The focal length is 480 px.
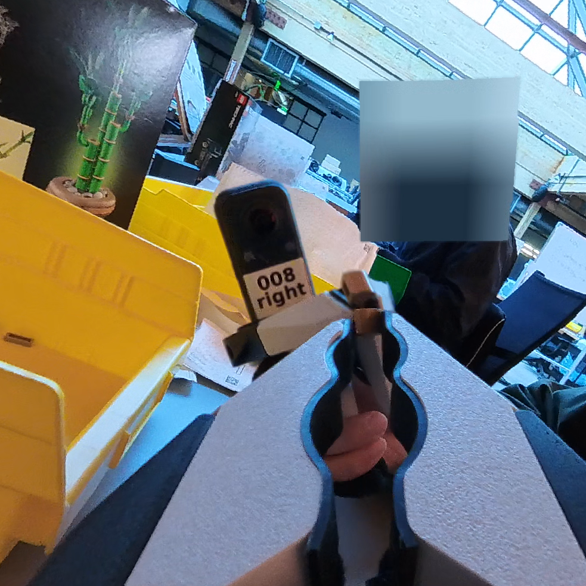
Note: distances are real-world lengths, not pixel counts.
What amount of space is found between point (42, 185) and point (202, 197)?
0.934 feet

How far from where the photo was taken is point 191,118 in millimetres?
1388

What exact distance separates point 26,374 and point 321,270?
0.552 meters

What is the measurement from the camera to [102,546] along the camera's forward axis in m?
0.071

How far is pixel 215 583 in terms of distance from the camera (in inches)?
2.46

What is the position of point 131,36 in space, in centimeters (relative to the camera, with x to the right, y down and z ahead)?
(-13.2, -21.5, 48.3)

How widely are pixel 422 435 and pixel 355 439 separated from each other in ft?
0.551

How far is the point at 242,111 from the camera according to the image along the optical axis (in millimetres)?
1345

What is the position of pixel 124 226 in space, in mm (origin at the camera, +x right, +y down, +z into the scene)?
(-171, -64, 563)

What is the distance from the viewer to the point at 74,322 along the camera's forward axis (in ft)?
1.230

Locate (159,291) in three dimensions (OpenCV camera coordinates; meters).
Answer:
(-0.092, 0.003, 0.372)

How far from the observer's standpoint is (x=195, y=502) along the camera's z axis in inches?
3.01

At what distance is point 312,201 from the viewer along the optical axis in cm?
72.3

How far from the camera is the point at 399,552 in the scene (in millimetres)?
67

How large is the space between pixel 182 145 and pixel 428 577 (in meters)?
1.459

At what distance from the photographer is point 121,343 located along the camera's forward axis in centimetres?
37.6
